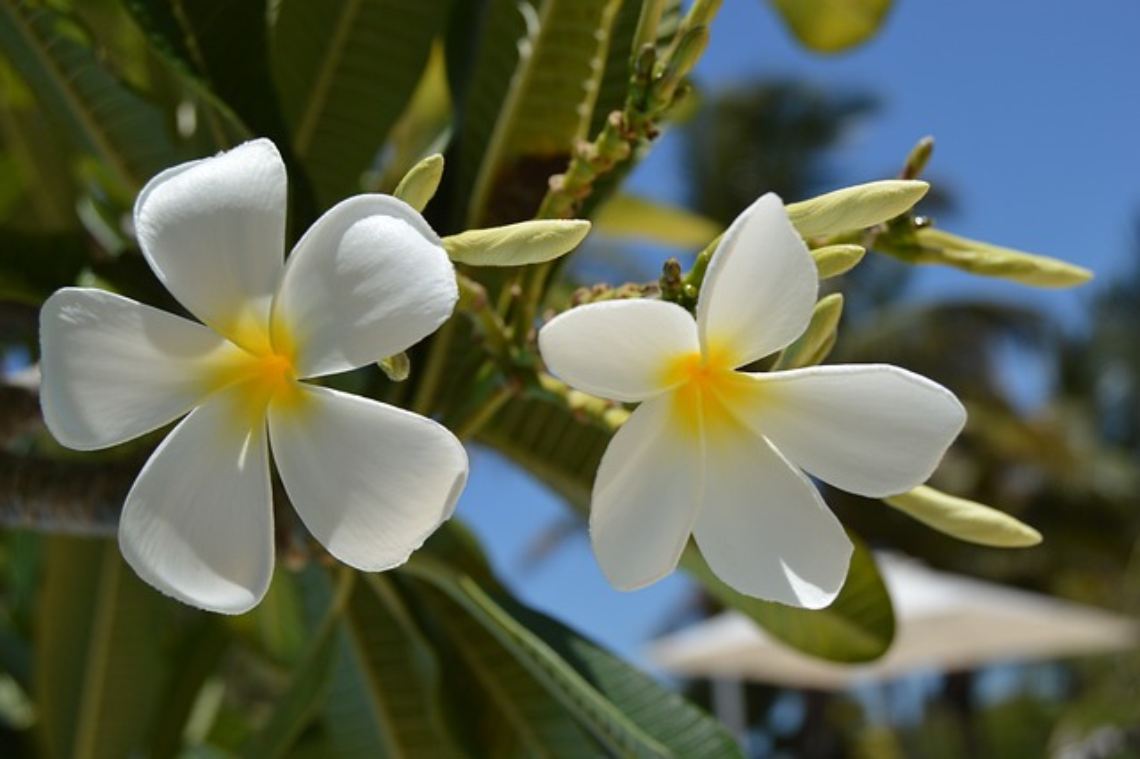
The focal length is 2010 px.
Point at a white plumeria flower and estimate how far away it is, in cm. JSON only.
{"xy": [259, 378], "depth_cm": 34.5}
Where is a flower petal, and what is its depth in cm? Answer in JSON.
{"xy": [857, 424], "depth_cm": 33.3}
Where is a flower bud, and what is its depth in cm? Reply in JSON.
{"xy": [964, 519], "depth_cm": 39.4}
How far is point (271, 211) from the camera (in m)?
0.327
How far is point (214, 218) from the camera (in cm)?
32.6
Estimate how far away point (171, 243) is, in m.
0.328
